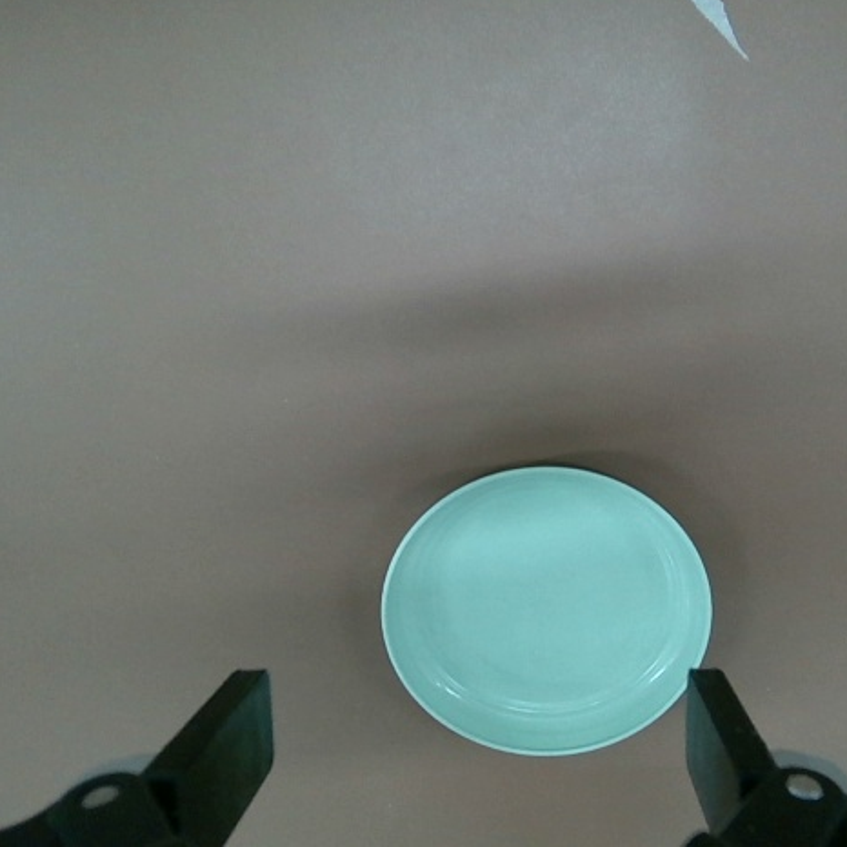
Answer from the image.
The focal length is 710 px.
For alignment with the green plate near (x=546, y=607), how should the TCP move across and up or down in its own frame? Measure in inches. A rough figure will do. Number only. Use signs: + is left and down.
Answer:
[-1, 3]
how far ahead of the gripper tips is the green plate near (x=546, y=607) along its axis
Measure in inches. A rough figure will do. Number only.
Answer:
11
